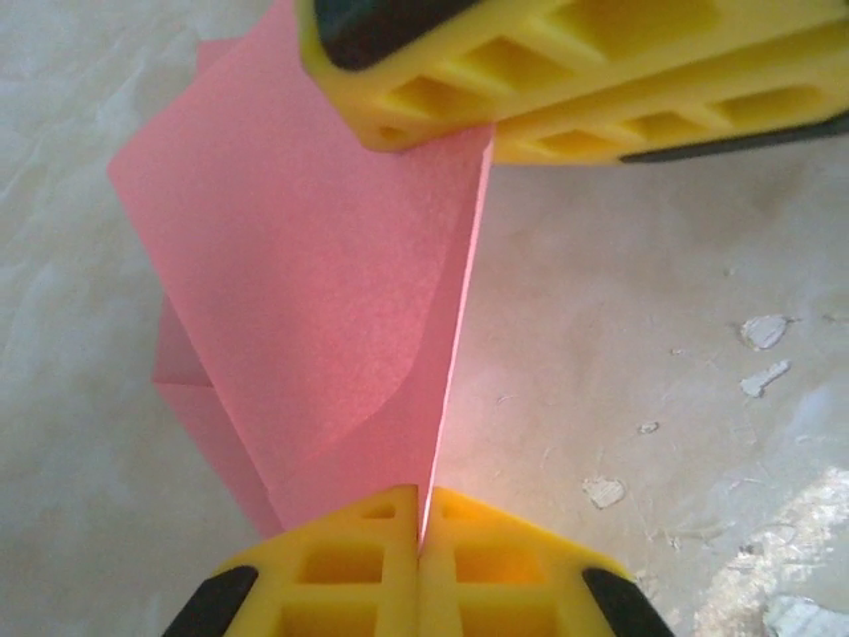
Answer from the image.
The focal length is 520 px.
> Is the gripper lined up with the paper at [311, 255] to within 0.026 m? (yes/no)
No.
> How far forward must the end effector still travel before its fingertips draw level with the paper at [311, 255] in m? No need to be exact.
About 0.04 m, forward only.
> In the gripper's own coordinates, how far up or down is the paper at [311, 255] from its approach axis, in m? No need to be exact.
Move 0.04 m up.
